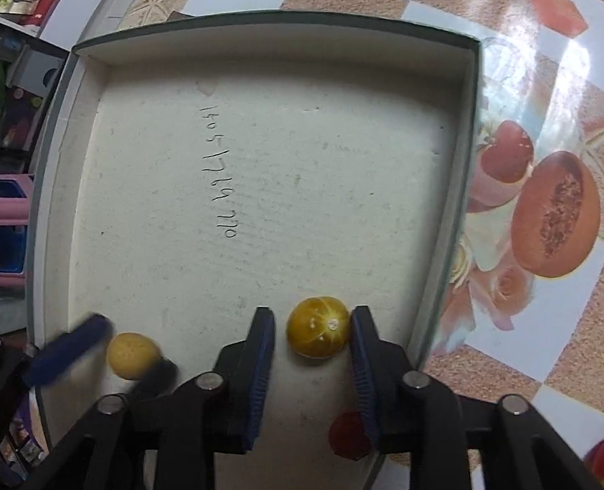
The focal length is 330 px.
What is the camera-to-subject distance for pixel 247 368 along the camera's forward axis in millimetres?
86

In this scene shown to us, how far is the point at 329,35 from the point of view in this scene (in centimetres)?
10.6

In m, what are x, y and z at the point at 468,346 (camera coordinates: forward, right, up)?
(0.118, 0.067, -0.041)

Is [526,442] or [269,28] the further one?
[269,28]

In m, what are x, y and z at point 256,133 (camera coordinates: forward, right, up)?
(0.135, -0.019, 0.047)

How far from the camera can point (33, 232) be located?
148 mm

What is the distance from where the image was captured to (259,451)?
5.43 inches

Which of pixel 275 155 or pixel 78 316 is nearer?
pixel 275 155

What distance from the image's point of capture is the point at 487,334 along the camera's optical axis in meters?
0.12

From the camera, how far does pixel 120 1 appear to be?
0.93 m

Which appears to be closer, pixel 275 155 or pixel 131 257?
pixel 275 155

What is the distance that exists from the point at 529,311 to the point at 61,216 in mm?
248

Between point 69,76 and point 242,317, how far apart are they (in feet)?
0.53

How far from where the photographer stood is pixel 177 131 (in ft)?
0.48

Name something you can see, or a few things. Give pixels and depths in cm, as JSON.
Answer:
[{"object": "shallow cream tray", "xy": [275, 44], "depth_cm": 12.0}, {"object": "glossy yellow tomato", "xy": [317, 327], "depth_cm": 11.7}]

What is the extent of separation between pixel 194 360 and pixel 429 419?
0.12 meters

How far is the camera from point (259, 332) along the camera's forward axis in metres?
0.11

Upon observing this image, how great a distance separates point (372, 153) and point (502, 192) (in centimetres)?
5.5
